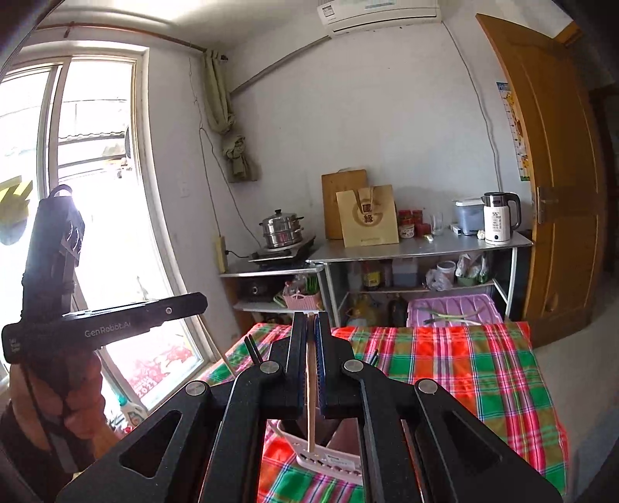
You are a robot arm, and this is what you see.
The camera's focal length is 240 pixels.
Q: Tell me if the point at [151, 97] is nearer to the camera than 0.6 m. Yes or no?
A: No.
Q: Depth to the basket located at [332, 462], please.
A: 0.22 m.
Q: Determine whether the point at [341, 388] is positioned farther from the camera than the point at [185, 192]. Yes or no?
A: No.
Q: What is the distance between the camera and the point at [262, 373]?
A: 0.07 m.
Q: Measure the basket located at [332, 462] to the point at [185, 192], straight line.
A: 1.48 m.
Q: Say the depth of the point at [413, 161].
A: 1.28 m.
